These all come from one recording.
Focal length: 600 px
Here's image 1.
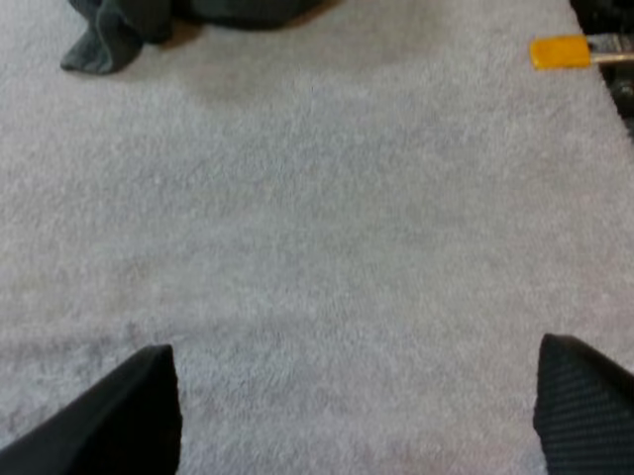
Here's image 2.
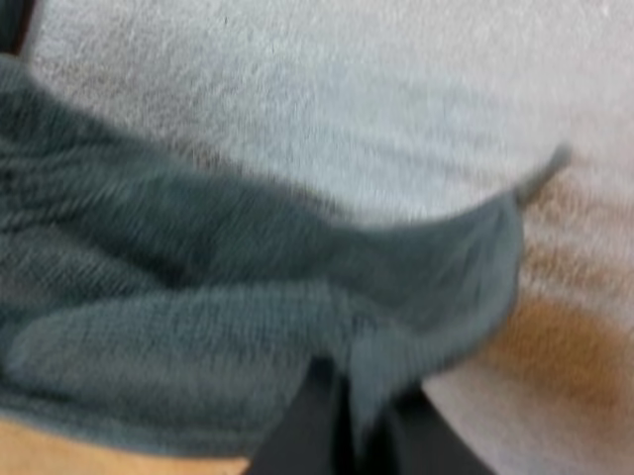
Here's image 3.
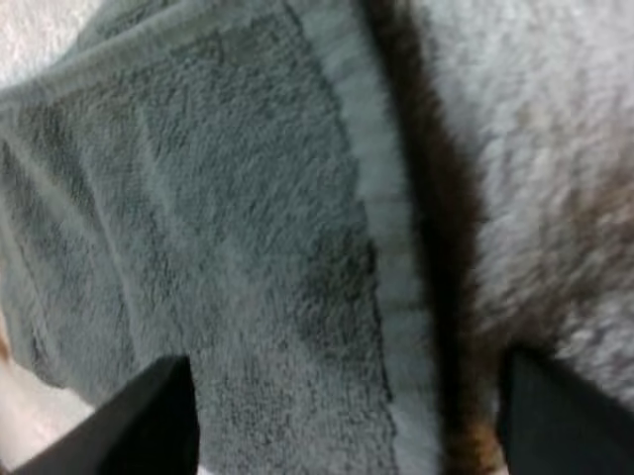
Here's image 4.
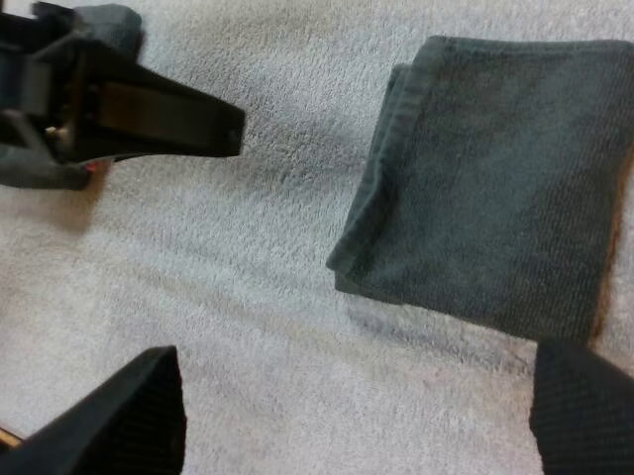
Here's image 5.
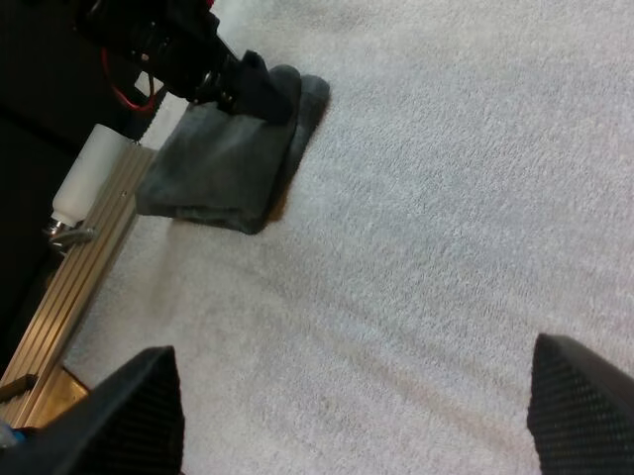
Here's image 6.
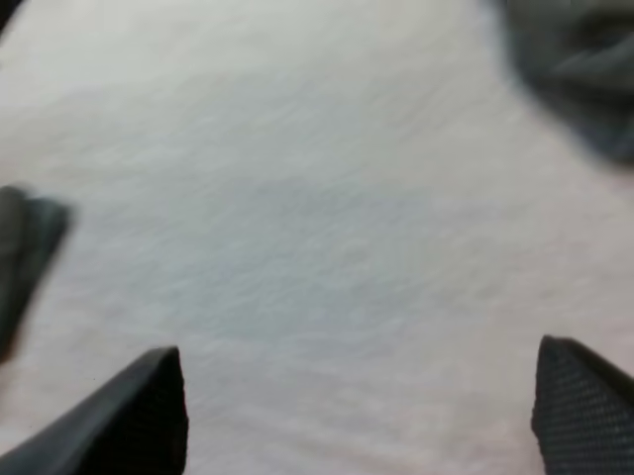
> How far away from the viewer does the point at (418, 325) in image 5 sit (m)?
0.417 metres
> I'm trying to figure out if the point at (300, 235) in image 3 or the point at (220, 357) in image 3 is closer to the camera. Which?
the point at (300, 235) in image 3
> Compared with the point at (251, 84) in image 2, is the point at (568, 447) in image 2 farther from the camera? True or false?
false
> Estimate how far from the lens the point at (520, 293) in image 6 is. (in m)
0.378 metres
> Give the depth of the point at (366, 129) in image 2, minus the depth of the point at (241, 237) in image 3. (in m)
0.251 metres
